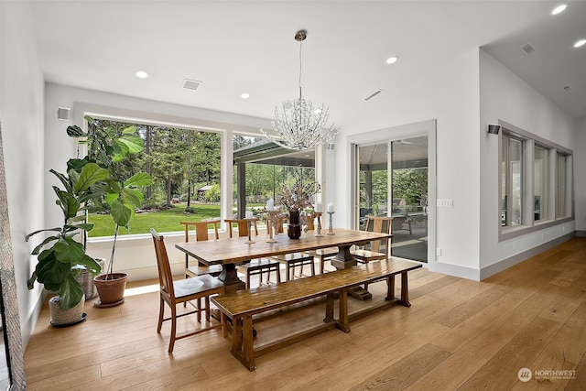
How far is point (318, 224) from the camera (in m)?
3.75
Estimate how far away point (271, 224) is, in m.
3.21
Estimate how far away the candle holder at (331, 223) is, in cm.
387.6
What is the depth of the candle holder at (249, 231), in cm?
326.4
